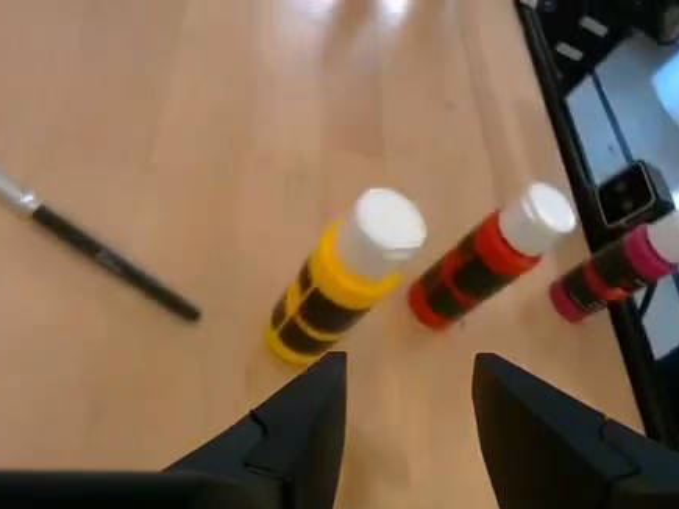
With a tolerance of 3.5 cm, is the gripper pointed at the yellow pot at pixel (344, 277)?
yes
